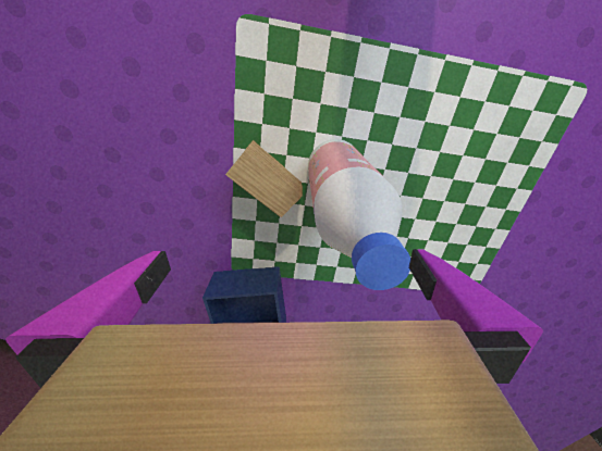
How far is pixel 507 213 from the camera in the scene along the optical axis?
355mm

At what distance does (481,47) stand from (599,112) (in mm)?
177

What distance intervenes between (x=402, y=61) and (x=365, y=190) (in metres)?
0.192

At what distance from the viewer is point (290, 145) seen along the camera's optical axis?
310 mm

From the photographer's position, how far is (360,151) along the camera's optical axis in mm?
314

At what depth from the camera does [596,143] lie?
313 mm

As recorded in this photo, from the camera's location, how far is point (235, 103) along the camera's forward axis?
11.38 inches

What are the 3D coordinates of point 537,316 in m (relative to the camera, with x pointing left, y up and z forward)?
(-0.425, -0.164, 0.454)

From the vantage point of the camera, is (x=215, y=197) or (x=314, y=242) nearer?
(x=215, y=197)

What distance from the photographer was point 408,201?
1.132 feet

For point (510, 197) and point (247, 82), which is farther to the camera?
point (510, 197)

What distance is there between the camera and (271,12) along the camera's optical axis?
0.831 feet

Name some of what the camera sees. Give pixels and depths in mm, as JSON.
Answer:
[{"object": "block", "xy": [266, 179], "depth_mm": 279}, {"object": "bin", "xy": [245, 305], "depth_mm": 421}, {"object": "bottle", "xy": [358, 213], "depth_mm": 160}]

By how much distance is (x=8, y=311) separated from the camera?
0.423m

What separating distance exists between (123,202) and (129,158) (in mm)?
61

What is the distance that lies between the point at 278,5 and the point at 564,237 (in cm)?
49.2

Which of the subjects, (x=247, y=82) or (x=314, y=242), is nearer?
(x=247, y=82)

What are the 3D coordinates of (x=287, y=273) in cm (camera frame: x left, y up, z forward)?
(1.9, -7.1, 39.7)
